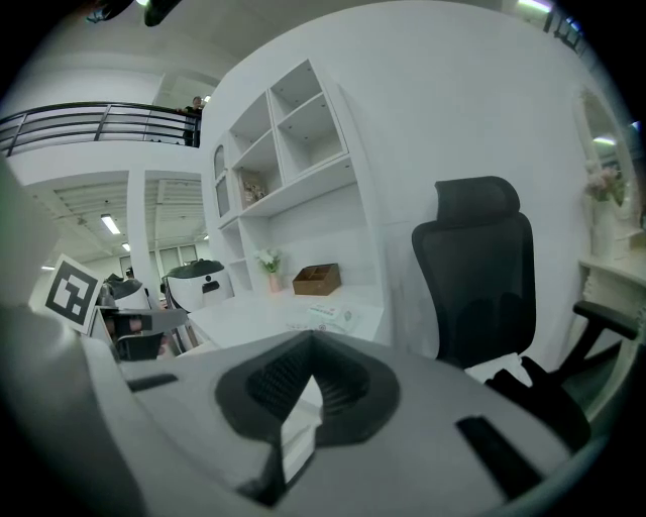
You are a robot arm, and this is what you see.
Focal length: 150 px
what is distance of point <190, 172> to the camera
1464 mm.
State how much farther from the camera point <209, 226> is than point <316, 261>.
738 mm.
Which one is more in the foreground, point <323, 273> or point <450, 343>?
Point <450, 343>.
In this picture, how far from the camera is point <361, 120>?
576 mm.
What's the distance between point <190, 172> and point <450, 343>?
2747 mm.
